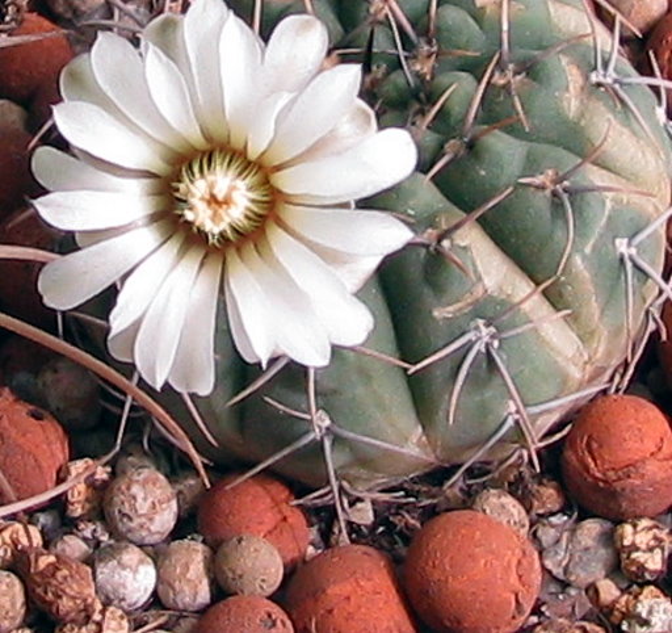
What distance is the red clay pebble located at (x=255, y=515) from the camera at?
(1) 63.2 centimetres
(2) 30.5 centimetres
(2)

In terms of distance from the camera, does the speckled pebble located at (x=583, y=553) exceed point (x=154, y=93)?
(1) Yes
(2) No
(1)

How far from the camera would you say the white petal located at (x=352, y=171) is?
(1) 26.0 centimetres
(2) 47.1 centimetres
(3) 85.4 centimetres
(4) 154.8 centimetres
(1)

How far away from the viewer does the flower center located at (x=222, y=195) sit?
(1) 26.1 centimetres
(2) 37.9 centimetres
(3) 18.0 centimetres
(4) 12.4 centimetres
(1)

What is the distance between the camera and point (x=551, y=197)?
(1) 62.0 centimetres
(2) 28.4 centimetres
(2)

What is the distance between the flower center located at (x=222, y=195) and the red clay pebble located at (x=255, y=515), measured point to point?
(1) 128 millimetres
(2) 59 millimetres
(2)

